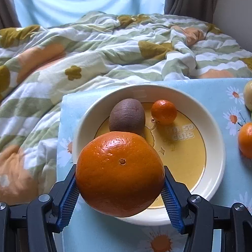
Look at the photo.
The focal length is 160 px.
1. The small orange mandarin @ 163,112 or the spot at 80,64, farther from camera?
The spot at 80,64.
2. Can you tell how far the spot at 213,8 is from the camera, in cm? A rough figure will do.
About 95 cm.
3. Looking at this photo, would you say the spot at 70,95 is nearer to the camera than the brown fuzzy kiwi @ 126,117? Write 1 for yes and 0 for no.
0
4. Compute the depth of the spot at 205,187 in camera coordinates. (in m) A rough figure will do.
About 0.17 m.
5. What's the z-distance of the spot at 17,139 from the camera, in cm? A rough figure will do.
About 45 cm.
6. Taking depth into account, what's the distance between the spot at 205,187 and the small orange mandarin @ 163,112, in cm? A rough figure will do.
About 11 cm.
